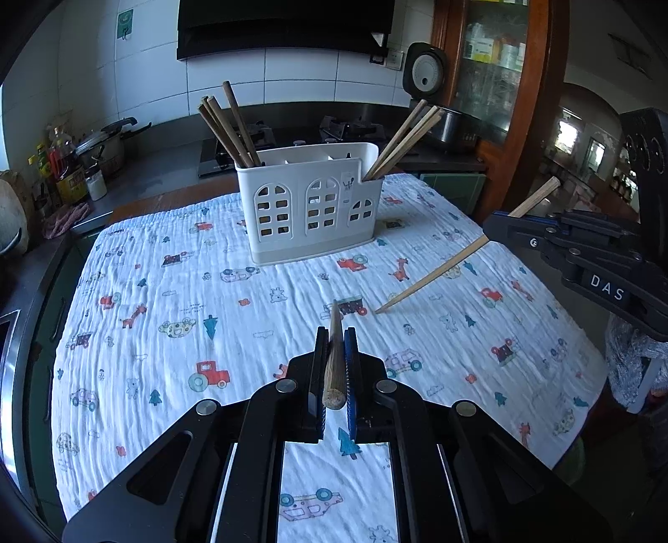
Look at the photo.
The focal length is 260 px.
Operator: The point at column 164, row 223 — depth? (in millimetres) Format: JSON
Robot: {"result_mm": 410}
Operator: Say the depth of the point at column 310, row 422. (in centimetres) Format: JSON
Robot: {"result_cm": 6.8}
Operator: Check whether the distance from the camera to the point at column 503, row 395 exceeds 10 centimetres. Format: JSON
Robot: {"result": true}
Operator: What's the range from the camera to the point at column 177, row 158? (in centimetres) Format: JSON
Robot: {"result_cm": 71.7}
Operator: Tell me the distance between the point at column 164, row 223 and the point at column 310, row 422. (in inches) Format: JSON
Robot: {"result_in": 19.1}
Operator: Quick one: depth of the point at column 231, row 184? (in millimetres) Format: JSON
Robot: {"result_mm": 531}
